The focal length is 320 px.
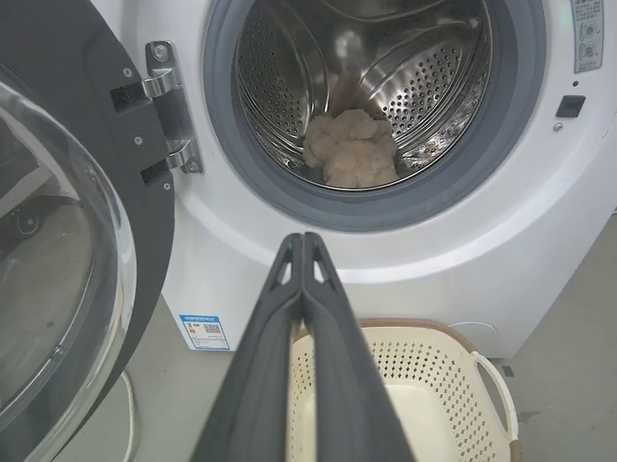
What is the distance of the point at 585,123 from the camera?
31.1cm

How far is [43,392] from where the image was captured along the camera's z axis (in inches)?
10.05

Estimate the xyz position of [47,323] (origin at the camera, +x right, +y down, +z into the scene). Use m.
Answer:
(-0.233, 0.082, 0.275)

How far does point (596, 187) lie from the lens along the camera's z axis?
0.335 meters

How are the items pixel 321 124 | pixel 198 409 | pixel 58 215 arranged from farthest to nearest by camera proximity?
pixel 321 124 > pixel 198 409 > pixel 58 215

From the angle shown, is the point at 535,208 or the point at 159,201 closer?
the point at 159,201

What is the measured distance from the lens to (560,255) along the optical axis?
0.400 meters

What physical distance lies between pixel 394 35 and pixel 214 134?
1.515ft

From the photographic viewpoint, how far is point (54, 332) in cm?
27.8

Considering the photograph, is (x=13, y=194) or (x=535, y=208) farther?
(x=535, y=208)

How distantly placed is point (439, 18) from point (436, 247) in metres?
0.459

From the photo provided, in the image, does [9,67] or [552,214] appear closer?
[9,67]

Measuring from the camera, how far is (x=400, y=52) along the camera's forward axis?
618mm

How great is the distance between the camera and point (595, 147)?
311 mm

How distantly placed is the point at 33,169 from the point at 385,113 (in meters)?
0.639

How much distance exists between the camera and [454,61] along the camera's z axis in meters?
0.614

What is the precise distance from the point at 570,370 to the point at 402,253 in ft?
1.487

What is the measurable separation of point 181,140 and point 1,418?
29.6cm

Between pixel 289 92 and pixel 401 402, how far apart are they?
638 mm

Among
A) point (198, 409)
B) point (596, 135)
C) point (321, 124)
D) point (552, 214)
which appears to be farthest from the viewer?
point (321, 124)

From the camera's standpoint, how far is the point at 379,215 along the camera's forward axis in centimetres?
40.8

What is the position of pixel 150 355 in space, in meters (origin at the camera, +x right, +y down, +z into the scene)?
(-0.323, 0.255, 0.643)

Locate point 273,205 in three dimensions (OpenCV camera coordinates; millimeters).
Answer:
(-46, -33, 407)
